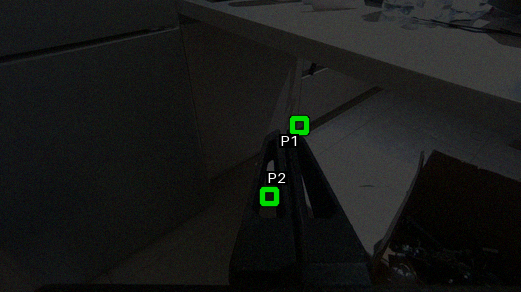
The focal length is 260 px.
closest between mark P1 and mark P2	mark P2
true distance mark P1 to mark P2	0.64 meters
